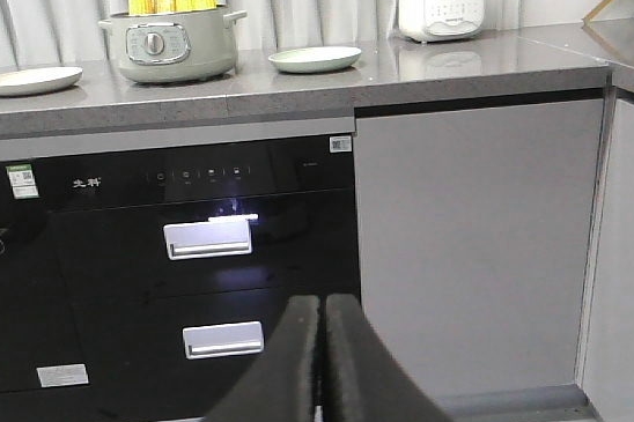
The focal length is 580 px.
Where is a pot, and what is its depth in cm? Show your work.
Pixel: (174, 45)
Endpoints: (111, 50), (235, 41)
Apparent span = √((235 - 111)² + (50 - 41)²) = 124 px
Physical span ≈ 24.3 cm
Depth = focal length × physical span / apparent span = 580 × 24.3 / 124 = 113.7 cm
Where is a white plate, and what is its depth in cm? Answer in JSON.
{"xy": [37, 80], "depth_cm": 124.4}
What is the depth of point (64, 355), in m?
1.223
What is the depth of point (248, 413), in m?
0.075
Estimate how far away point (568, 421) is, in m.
1.347
